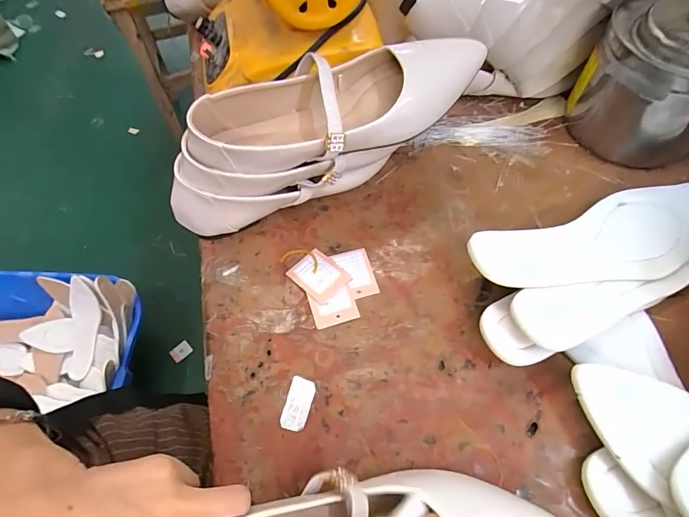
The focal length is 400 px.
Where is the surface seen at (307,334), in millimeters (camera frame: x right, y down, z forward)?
(-32, 66, 347)

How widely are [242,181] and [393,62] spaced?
0.175 m

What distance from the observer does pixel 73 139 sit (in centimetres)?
161.7

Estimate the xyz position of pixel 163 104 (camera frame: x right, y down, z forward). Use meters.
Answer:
(-0.572, -0.488, 1.269)

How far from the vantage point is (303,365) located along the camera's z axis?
334mm

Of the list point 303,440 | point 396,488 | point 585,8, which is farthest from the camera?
point 585,8

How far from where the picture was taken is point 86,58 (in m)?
1.761

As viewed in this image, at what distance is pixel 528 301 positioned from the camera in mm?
317

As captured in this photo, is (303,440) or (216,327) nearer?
(303,440)

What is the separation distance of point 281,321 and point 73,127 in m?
1.736

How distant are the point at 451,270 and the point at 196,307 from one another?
0.887 m

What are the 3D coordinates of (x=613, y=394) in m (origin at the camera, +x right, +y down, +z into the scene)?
(0.192, 0.097, 0.286)

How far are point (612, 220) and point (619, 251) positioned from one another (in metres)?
0.032

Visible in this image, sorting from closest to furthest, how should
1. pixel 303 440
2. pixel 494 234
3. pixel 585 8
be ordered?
pixel 303 440, pixel 494 234, pixel 585 8

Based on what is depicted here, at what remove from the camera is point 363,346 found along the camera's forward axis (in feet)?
1.118

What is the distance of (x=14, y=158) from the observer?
64.72 inches

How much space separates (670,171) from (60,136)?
1.967 metres

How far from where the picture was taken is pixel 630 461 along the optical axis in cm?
27.1

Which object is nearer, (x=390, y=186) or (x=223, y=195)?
(x=223, y=195)

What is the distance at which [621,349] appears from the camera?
1.054ft

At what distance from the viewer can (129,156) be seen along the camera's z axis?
1560mm

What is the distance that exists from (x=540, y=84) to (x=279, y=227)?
0.312 metres

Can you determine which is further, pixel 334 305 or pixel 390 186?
pixel 390 186
